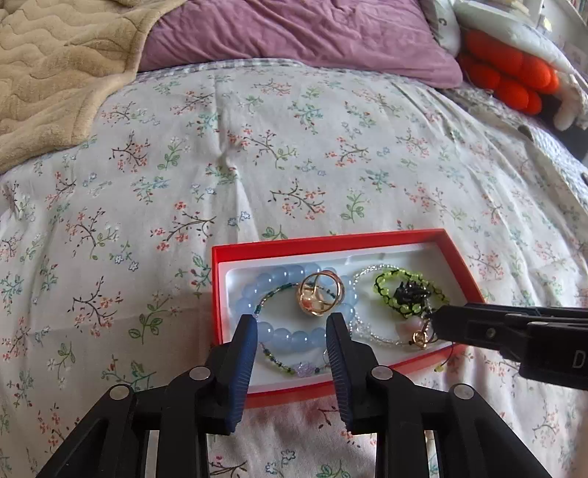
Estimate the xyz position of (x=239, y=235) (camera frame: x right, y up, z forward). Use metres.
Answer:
(-0.051, 0.011, 0.239)

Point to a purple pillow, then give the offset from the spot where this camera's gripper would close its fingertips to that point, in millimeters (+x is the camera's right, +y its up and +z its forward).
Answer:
(294, 33), offset (0, 467, 283)

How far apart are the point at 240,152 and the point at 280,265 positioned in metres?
0.180

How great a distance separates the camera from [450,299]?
176mm

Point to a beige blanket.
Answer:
[56,74]

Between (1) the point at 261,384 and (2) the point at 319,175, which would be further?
(2) the point at 319,175

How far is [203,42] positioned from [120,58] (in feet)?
0.546

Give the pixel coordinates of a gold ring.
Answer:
(320, 293)

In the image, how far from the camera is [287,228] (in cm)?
25.2

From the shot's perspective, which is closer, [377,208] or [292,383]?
[292,383]

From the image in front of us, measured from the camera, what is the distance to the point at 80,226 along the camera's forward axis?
22.1cm

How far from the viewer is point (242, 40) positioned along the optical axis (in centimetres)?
39.0

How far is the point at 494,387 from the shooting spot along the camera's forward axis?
16.8cm

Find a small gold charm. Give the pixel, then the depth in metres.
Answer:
[420,338], 0.157 metres

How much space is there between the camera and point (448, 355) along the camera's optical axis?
0.587 feet

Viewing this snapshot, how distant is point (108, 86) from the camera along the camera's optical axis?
0.294 meters

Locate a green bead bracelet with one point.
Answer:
(408, 289)

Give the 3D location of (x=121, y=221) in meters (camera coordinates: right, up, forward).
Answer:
(-0.175, 0.026, 0.228)

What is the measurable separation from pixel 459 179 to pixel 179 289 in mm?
389

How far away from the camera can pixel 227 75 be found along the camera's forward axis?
1.167 ft

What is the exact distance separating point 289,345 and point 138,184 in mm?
246

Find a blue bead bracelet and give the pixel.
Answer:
(279, 336)

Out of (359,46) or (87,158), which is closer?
(87,158)
